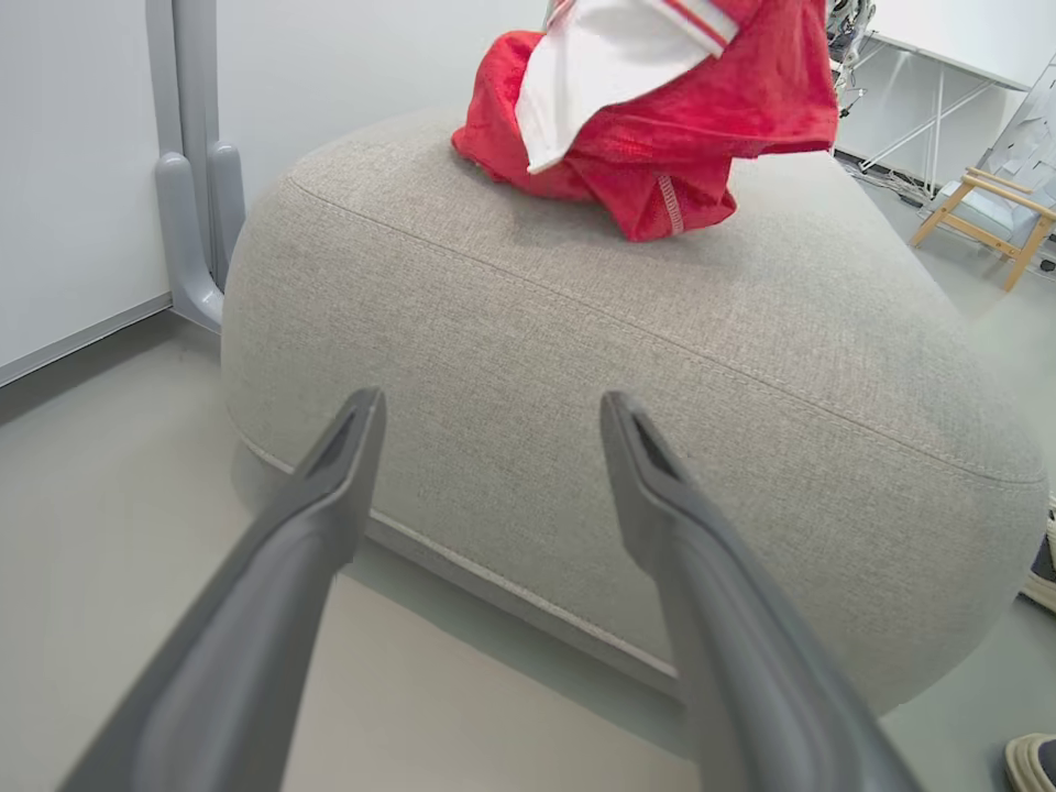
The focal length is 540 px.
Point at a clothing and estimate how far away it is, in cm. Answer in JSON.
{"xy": [652, 120], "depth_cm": 27.7}
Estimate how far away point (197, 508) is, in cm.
49.9
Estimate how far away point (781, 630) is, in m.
0.061
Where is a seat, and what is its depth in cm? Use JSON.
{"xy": [652, 363], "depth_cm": 29.0}
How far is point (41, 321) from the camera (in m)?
0.487
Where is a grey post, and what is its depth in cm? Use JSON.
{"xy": [190, 165], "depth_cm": 57.1}
